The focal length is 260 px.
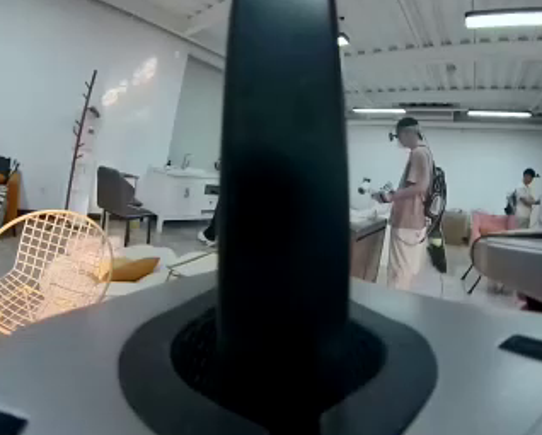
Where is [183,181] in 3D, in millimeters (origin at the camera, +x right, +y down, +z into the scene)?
(-1135, -428, 3238)

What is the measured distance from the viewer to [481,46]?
211.9 centimetres

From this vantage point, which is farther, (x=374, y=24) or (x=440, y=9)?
(x=374, y=24)

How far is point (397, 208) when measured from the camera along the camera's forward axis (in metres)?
2.06

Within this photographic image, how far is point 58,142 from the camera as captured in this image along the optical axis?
2.36 meters

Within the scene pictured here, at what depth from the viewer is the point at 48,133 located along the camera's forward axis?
2.25m

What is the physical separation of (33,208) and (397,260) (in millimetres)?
3751

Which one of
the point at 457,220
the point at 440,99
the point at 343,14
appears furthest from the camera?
the point at 457,220

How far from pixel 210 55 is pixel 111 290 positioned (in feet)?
11.88

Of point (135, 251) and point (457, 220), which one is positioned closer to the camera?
point (135, 251)

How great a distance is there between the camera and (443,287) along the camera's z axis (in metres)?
2.60

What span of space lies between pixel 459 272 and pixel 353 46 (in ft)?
10.87

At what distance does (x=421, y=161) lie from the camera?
187.4 centimetres

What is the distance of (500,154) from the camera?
3.90m

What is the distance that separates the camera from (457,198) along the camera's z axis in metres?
4.42

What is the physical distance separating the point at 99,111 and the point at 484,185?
6380 millimetres

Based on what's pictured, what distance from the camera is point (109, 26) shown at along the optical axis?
2247 millimetres

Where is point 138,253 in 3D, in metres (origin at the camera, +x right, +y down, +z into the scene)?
(-1.001, 0.314, 1.924)

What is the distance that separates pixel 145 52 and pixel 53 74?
3.999 ft

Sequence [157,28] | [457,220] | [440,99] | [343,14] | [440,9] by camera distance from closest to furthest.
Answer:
[440,9]
[343,14]
[157,28]
[440,99]
[457,220]

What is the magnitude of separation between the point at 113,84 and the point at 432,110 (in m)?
5.35

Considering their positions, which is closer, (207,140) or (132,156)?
(132,156)

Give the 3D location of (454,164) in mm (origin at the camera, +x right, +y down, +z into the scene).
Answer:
(3530, -812, 4342)
